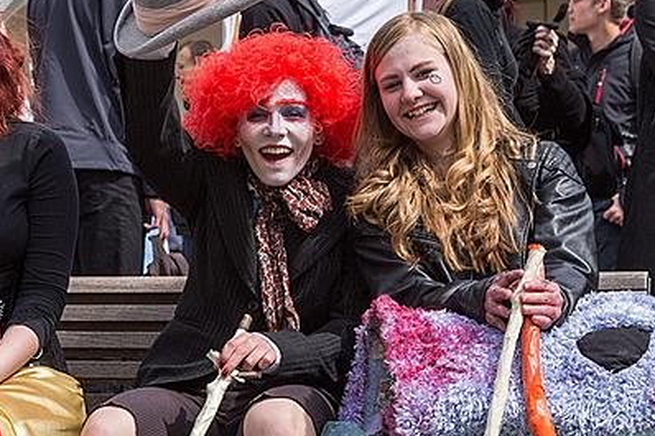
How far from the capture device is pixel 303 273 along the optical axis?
4.11m

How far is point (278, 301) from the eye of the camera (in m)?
4.10

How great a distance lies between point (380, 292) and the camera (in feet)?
12.9

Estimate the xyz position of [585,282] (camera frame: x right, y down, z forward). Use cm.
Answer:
(51, 13, 390)

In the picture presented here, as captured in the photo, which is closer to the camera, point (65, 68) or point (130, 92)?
point (130, 92)

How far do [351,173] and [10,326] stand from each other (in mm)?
795

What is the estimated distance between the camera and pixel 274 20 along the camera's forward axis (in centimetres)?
587

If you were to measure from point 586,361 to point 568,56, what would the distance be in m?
3.62

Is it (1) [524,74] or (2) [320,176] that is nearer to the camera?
(2) [320,176]

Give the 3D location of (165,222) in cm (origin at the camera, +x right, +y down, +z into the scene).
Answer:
(-64, 2, 772)

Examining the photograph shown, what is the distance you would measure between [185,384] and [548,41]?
2.79 metres

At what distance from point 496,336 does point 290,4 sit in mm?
2384

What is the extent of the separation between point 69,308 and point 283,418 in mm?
1211

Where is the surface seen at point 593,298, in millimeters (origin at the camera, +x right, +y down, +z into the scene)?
(515, 157, 3841)

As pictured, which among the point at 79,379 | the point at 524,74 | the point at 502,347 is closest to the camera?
the point at 502,347

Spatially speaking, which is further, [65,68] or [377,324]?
[65,68]

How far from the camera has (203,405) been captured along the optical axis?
3.97 metres

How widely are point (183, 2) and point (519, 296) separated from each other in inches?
39.1

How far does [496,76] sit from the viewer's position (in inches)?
231

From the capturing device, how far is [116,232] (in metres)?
6.70

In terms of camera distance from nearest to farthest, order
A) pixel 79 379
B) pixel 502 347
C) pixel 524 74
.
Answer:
pixel 502 347
pixel 79 379
pixel 524 74

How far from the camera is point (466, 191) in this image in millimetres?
3996

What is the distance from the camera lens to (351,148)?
13.8 feet
